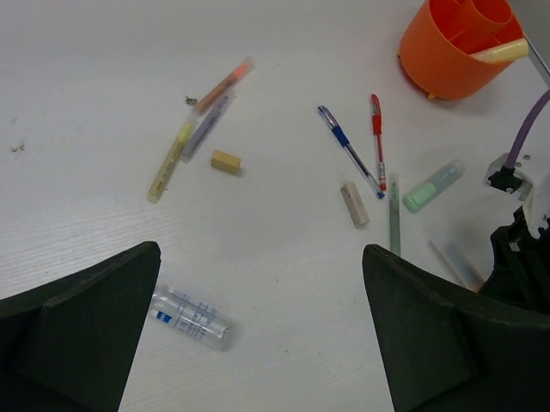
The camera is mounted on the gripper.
straight-line distance the red pen @ column 377, row 138 to the grey-green pen @ column 394, row 215: 112mm
straight-line distance the orange-tipped marker @ column 225, row 84 to the green highlighter @ column 434, row 185: 309mm
straight-line distance the blue pen @ column 348, row 148 to the yellow highlighter @ column 169, row 164: 229mm
straight-line distance the surface at column 51, row 31 to the surface at column 184, row 291: 366mm
